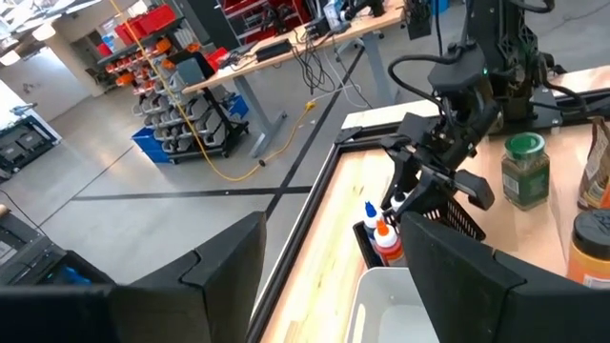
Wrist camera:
Operator: Give the coordinates of the green-lidded jar relative to where the fingertips meet when the gripper is closed, in centimetres, camera axes x right, y down, z forward.
Robot: (27.6, -3.4, 29.0)
Operator: Tell me the x, y and z of the bottle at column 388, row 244 as seen from the camera, in centimetres, with x right, y down, z forward.
Robot: (10.2, 8.9, 38.8)
